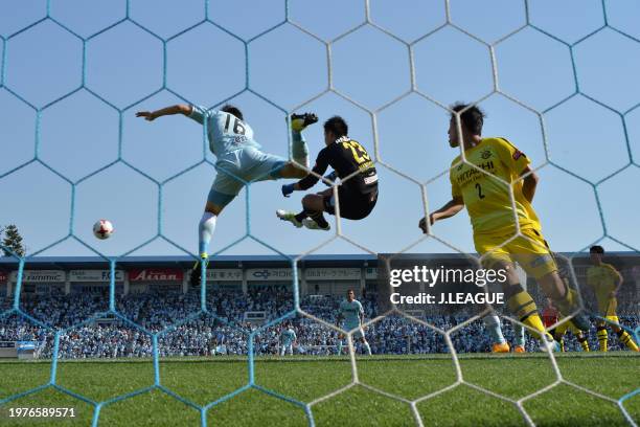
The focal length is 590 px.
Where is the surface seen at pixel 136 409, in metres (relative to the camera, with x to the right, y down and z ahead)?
(-0.73, 0.78, 2.33)

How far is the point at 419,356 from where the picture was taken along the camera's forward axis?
21.0ft

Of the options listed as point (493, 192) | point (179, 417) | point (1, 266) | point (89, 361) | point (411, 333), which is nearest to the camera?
point (179, 417)

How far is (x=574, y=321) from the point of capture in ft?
11.9

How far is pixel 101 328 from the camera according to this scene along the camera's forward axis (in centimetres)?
1991

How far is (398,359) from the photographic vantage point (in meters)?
5.68

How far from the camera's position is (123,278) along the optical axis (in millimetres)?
27188

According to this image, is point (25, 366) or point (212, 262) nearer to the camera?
point (25, 366)

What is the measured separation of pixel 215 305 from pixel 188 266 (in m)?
1.95

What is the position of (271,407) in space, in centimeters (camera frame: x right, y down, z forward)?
(-19, 75, 227)

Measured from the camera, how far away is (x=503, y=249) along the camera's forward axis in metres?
3.46

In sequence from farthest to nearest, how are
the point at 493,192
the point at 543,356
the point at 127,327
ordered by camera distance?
1. the point at 127,327
2. the point at 543,356
3. the point at 493,192

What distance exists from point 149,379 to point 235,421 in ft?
6.57

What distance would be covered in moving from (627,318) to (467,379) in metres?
8.09

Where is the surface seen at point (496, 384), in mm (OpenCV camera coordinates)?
(883, 857, 2949)

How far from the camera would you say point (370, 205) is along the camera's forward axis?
4.25 metres

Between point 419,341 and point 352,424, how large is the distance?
1585cm

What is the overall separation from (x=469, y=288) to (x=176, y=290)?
80.1 ft

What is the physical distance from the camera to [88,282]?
2714cm

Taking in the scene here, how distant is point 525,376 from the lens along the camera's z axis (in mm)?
3352

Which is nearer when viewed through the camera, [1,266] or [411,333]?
[411,333]

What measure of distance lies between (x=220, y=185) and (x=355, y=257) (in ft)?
76.0
